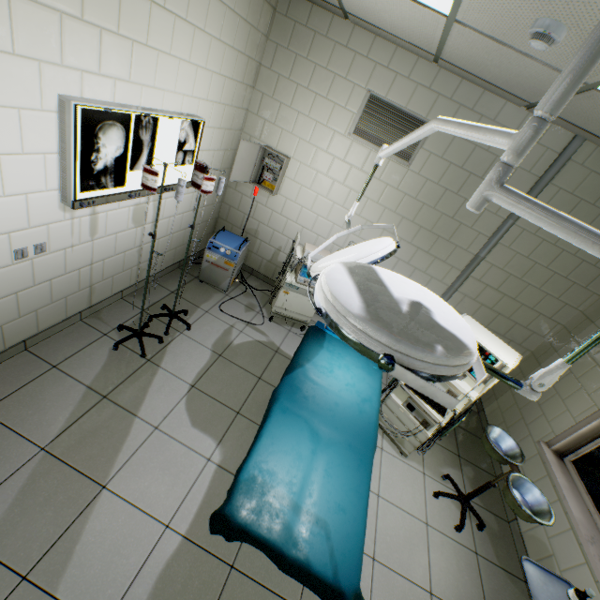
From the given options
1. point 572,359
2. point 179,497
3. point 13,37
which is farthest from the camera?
point 179,497

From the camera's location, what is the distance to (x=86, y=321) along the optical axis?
296cm

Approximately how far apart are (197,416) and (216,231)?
297 cm

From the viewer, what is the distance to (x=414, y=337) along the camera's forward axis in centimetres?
88

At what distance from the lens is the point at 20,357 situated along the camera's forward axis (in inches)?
96.3

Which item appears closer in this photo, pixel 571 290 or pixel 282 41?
pixel 282 41

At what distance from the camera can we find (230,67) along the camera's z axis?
3070 mm

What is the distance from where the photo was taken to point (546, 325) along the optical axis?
387cm

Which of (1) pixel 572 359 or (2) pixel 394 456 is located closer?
(1) pixel 572 359

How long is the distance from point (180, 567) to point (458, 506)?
8.68 ft

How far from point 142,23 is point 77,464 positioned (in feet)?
9.94

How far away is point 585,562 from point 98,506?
367 cm

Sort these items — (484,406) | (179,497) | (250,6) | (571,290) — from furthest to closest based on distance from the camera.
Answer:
(484,406) > (571,290) > (250,6) > (179,497)

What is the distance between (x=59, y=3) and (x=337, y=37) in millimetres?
2661

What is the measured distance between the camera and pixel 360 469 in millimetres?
1877

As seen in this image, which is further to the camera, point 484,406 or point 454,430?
point 484,406

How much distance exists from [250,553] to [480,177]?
4147mm

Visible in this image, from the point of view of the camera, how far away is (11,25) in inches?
57.4

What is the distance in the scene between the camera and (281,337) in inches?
156

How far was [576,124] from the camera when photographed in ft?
8.87

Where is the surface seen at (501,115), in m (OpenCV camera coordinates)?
(2.08, -1.91, 3.11)

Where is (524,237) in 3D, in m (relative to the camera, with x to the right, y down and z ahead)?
(2.63, -0.73, 3.52)

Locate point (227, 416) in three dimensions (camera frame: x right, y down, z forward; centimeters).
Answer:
(-67, 108, 277)
